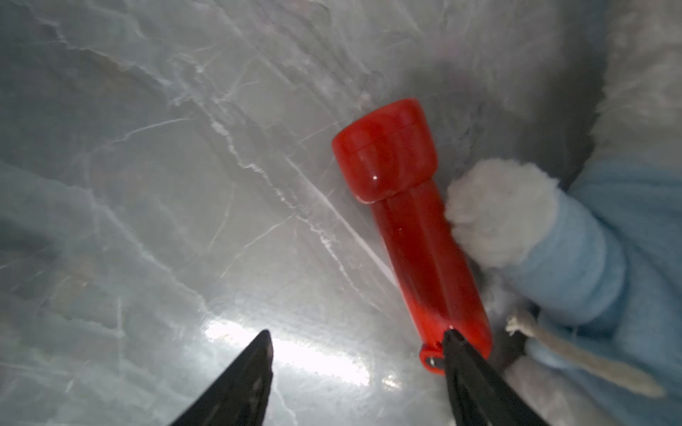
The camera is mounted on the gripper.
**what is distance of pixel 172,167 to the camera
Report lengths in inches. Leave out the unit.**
5.8

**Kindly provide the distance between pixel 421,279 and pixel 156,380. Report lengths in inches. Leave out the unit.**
7.2

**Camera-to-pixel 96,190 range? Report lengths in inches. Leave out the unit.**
5.9

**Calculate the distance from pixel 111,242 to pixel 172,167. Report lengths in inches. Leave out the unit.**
2.4

